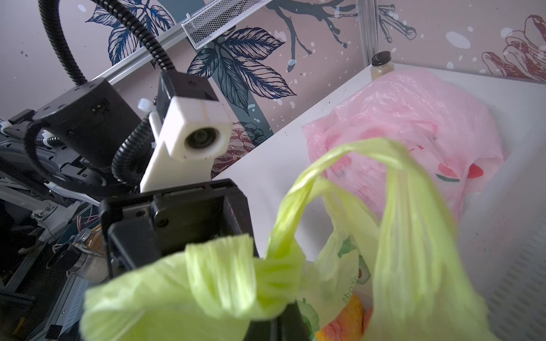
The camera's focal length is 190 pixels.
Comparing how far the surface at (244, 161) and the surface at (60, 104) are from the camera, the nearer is the surface at (60, 104).
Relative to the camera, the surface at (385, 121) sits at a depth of 48 cm.
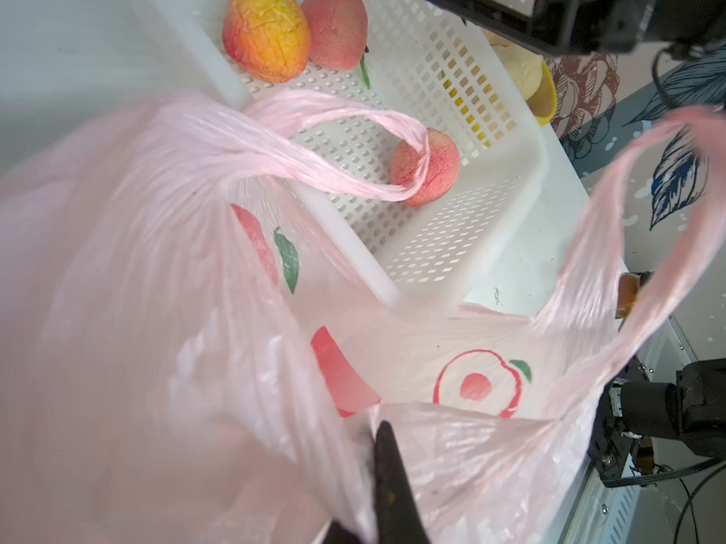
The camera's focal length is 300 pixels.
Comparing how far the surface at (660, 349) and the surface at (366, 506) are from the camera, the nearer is the surface at (366, 506).
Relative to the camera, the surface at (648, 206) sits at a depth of 56 cm.
